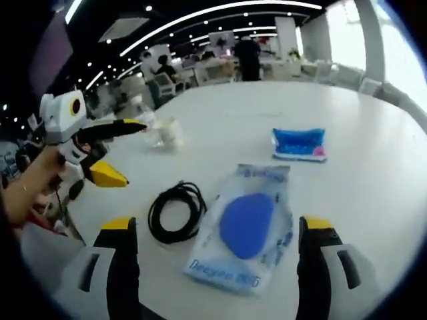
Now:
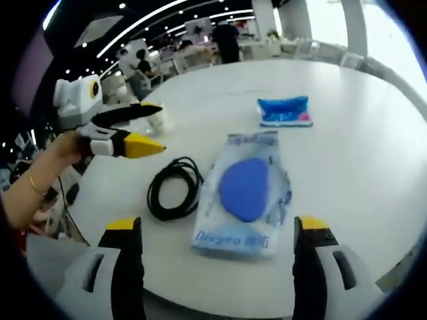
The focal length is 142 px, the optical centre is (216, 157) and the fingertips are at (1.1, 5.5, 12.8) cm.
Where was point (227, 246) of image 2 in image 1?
[218, 279]
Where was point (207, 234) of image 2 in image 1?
[201, 264]
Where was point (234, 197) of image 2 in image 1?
[234, 232]
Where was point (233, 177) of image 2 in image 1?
[237, 211]
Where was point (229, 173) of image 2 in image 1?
[233, 206]
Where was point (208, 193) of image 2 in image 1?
[208, 224]
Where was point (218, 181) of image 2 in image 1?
[220, 214]
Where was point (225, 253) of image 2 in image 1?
[216, 286]
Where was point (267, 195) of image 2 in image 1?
[267, 234]
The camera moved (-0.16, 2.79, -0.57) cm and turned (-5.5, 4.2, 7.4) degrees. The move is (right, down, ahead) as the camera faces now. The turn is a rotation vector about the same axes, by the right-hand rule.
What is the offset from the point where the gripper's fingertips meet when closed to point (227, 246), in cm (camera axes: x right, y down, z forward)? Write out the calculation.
Same point in image 1: (218, 279)
Lens distortion: too large to triangulate
Depth ~ 13.5 cm
Right of the camera ~ 1.2 cm
Down from the camera ~ 9.9 cm
From the fingertips = (right, down, depth) - fingertips = (1.2, 9.9, 13.5) - (1.1, 5.5, 12.8) = (0.1, 4.4, 0.7) cm
Between the fingers? no
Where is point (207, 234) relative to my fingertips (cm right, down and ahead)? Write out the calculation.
Same point in image 1: (201, 264)
Lens distortion: too large to triangulate
Depth ~ 15.4 cm
Right of the camera ~ -1.1 cm
Down from the camera ~ 9.4 cm
From the fingertips = (right, down, depth) - fingertips = (-1.1, 9.4, 15.4) - (1.1, 5.5, 12.8) = (-2.2, 3.9, 2.6) cm
Between the fingers? no
